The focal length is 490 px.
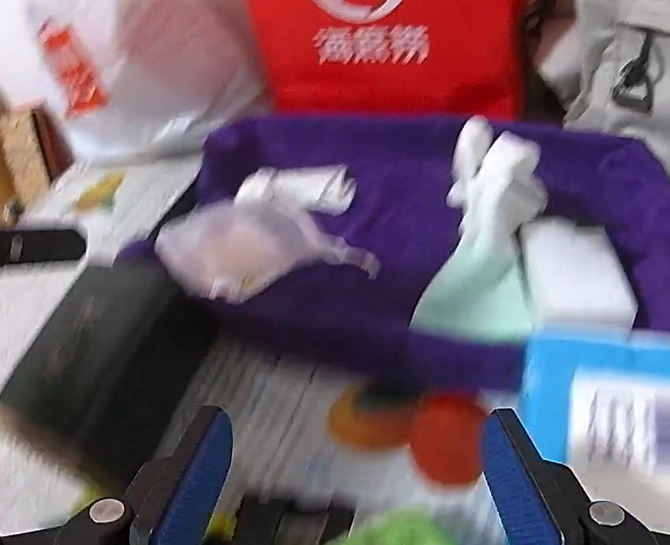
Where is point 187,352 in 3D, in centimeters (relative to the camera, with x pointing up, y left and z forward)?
(-4.4, 8.3, 26.1)

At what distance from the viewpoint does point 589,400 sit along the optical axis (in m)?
0.158

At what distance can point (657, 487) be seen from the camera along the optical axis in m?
0.128

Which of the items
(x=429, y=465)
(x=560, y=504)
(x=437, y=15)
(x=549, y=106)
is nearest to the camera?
(x=560, y=504)

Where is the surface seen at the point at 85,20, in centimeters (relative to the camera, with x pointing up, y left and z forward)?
(21.9, 21.8, 34.0)

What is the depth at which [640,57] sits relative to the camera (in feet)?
0.910

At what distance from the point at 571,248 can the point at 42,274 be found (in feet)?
1.369

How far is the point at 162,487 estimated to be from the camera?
0.265 ft

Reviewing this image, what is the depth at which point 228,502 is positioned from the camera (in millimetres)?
217

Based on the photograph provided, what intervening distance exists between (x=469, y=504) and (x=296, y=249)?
0.193 meters

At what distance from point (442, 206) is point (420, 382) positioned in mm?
145

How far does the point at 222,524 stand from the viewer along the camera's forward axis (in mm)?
193

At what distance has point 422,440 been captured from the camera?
222mm

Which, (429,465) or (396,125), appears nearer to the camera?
(429,465)

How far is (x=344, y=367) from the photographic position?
25.0 cm

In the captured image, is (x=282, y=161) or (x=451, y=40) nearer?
(x=451, y=40)

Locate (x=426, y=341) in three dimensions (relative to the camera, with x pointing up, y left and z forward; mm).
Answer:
(-32, -42, 222)

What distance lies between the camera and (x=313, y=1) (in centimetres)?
35.4

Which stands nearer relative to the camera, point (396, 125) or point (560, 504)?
point (560, 504)

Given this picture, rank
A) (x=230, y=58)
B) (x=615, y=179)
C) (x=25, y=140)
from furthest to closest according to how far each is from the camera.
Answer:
(x=25, y=140) → (x=230, y=58) → (x=615, y=179)

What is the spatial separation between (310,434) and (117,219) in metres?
0.291

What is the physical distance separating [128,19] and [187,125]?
4.72 inches

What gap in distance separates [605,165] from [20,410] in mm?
391
